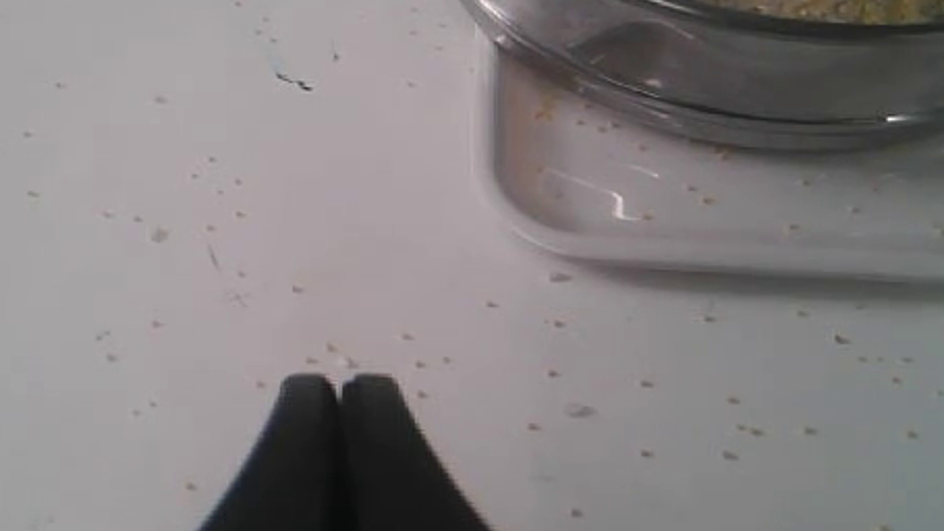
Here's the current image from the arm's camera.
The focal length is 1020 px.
Question: Left or right in the image: which way should the sieve at <658, 38> be moved to line up with the gripper?
1: left
2: right
Answer: 1

Question: In the photo, do the fingertips sit to the right or to the left of the tray at <700, 214>?
1: left
2: right
Answer: 1

Question: From what you can see on screen, is the sieve at <658, 38> up or down from the tray at <700, 214>?
1: down
2: up
Answer: 2

